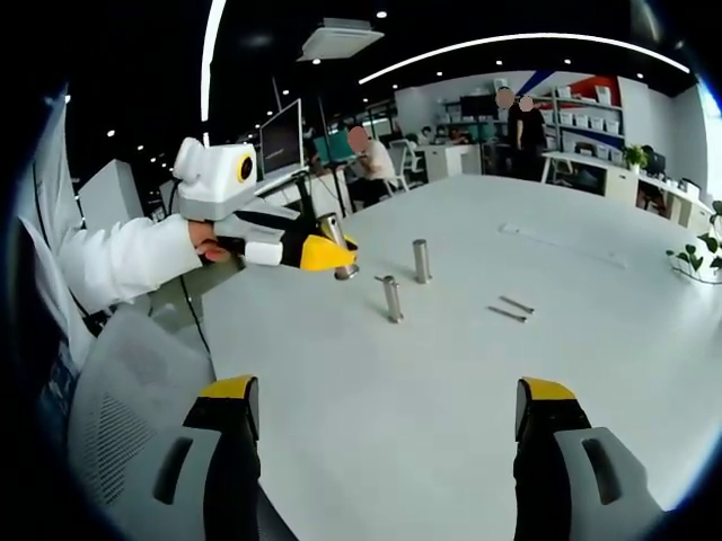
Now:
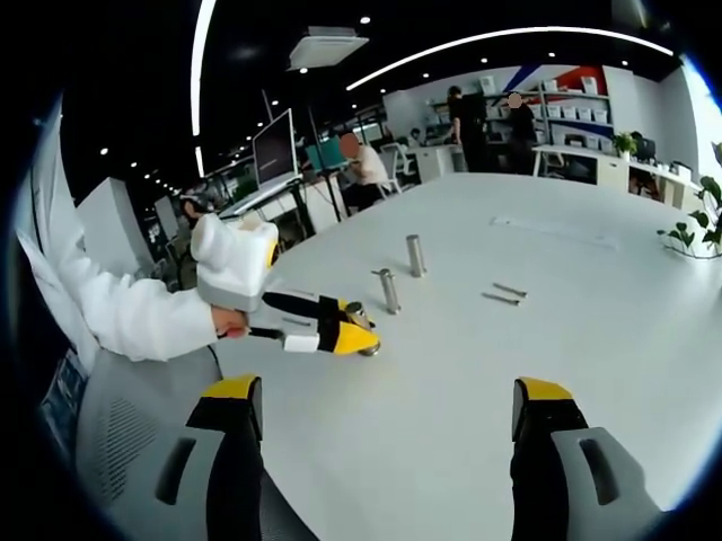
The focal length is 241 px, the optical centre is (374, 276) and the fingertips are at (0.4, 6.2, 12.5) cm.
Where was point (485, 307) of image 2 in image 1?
[491, 321]
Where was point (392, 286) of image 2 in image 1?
[395, 295]
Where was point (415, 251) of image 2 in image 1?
[421, 257]
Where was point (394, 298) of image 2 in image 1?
[397, 306]
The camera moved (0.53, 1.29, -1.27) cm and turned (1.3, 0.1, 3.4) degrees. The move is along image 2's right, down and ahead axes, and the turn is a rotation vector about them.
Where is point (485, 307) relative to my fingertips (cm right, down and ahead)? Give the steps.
Match in image 1: (491, 321)
Lens distortion: small
With the camera's turn undone = (491, 321) rotated by (-1.3, -0.1, -3.4) degrees = (494, 320)
Parallax in y = 320 − 307 = 13 px
Pixels from centre = 320 − 276 = 44 px
Depth = (focal length × move down − pixels from centre × move ahead) ÷ parallax = (241 × 1.29 − 44 × (-1.27)) ÷ 13 = (310.89 − (-55.88)) ÷ 13 = 366.77 ÷ 13 = 28.2 cm
Right of the camera ≈ 14.2 cm
Down from the camera ≈ 4.0 cm
From the fingertips = (right, down, depth) − fingertips = (14.2, 4.0, 28.2) − (0.4, 6.2, 12.5) = (13.8, -2.2, 15.7) cm
Between the fingers? no
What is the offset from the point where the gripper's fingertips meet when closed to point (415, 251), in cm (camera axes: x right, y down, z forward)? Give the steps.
Match in image 1: (421, 257)
Lens distortion: small
With the camera's turn undone = (421, 257) rotated by (-1.3, -0.1, -3.4) degrees = (419, 260)
Parallax in y = 260 − 251 = 9 px, too small to triangulate
Estimated depth ≈ 35.4 cm
Right of the camera = (x − centre x) × depth ÷ focal length = (415 − 374) × 35.4 ÷ 241 = 6.0 cm
Down from the camera = (y − centre y) × depth ÷ focal length = (251 − 276) × 35.4 ÷ 241 = -3.7 cm
From the fingertips = (right, down, depth) − fingertips = (6.0, -3.7, 35.4) − (0.4, 6.2, 12.5) = (5.6, -9.9, 22.9) cm
Between the fingers? no
